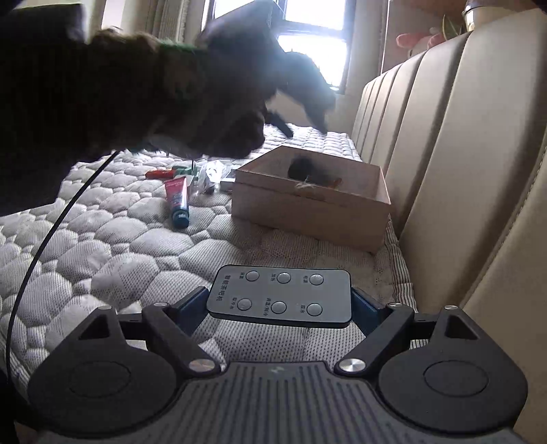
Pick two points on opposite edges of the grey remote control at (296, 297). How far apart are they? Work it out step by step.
Actual size ≈ 6.8 cm
Endpoints: (209, 293), (351, 300)
Size in the image = √((351 - 209)² + (300 - 293)²) = 142 px
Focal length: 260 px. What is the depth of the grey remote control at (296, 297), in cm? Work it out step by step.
Distance = focal length · actual size / size in the image = 260 · 6.8 / 142 = 12.5 cm
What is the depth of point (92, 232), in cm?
26.9
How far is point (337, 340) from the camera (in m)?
0.184
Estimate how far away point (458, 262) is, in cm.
17.3
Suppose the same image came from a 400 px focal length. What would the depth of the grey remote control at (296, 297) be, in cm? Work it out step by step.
Distance = focal length · actual size / size in the image = 400 · 6.8 / 142 = 19.2 cm
